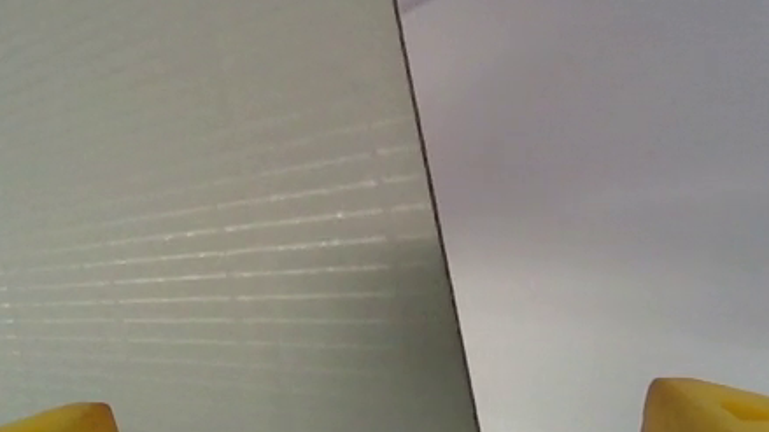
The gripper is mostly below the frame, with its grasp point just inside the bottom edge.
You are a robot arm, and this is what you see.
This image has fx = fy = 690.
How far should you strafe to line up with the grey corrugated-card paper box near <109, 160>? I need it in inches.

left: 2.3 in

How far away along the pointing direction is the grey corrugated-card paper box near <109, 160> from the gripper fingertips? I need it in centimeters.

about 6.9 cm

